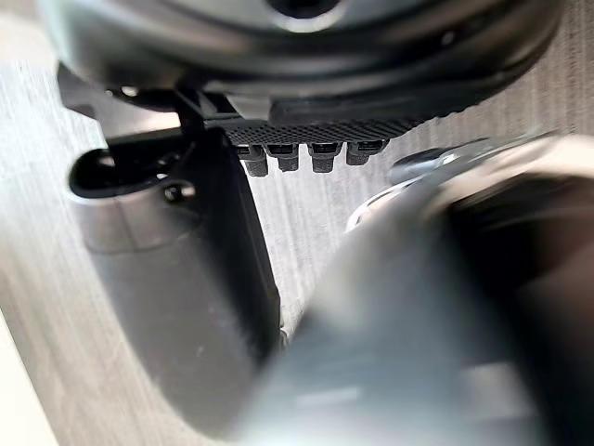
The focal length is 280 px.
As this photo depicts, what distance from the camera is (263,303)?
0.065 meters

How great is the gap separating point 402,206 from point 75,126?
1134 millimetres

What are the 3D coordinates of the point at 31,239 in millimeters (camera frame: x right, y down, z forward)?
(-1069, 57, 1097)

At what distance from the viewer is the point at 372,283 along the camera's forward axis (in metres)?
0.081

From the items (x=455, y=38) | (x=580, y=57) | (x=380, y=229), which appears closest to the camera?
(x=455, y=38)

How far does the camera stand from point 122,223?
4.5 cm

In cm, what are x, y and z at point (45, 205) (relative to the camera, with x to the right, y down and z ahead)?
(-94.5, -7.0, 102.7)

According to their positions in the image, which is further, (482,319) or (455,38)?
(482,319)

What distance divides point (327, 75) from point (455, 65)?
2.1cm

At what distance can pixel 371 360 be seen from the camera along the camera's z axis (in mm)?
61

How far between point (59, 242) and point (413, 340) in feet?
4.434

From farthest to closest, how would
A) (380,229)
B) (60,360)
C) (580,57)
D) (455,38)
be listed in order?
1. (60,360)
2. (580,57)
3. (380,229)
4. (455,38)

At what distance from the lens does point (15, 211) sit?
1091 millimetres

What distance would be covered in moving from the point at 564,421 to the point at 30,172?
4.733 feet

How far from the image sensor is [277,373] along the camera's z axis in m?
0.064

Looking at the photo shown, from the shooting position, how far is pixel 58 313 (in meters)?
1.148

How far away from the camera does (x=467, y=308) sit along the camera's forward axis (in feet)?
0.258

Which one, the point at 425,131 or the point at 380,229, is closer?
the point at 380,229

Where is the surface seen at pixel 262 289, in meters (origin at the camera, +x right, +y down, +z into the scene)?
(-0.009, 0.015, 0.066)

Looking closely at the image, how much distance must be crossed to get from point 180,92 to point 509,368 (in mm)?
123

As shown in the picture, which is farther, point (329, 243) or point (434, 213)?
point (329, 243)

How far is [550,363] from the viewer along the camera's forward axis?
0.098m
